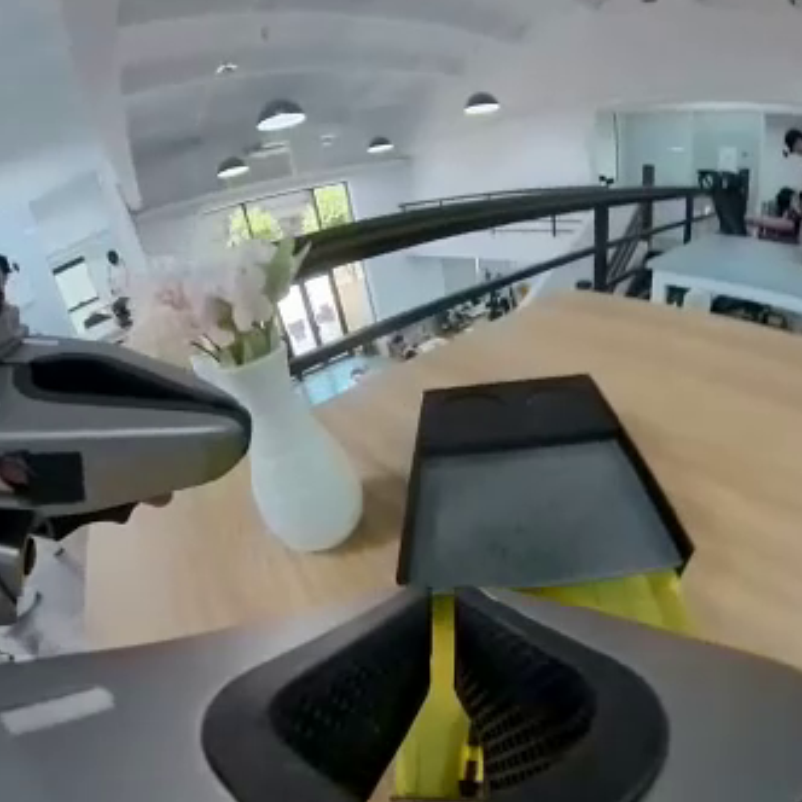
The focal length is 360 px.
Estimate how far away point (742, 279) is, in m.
1.04
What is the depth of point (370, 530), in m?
0.37
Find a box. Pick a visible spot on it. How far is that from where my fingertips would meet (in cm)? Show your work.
Where the fingertips would meet: at (421, 574), depth ~ 10.7 cm
Box: at (530, 489), depth ~ 29.6 cm
Forward = object depth - fingertip depth = 29.6 - 10.7 = 18.9 cm
Right of the fingertips ~ 7.8 cm
Down from the fingertips ~ 2.0 cm
Distance = sqrt(forward**2 + right**2 + down**2) = sqrt(18.9**2 + 7.8**2 + 2.0**2) = 20.5 cm
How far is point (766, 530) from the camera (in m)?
0.28
